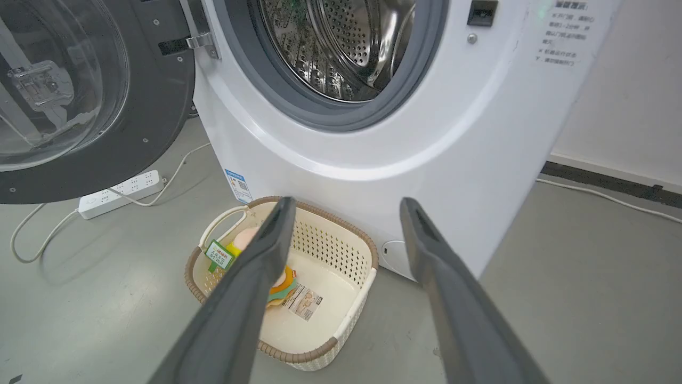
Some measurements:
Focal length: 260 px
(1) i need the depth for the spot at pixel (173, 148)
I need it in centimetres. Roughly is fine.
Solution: 104 centimetres.
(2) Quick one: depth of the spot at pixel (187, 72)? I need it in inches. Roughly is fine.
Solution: 17 inches.
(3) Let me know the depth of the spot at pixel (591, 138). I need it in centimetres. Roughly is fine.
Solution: 64 centimetres.
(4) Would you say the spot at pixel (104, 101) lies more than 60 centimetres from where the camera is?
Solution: No.
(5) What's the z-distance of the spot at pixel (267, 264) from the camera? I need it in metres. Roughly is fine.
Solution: 0.08 metres.
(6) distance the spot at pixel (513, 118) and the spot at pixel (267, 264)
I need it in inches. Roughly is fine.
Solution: 11 inches.
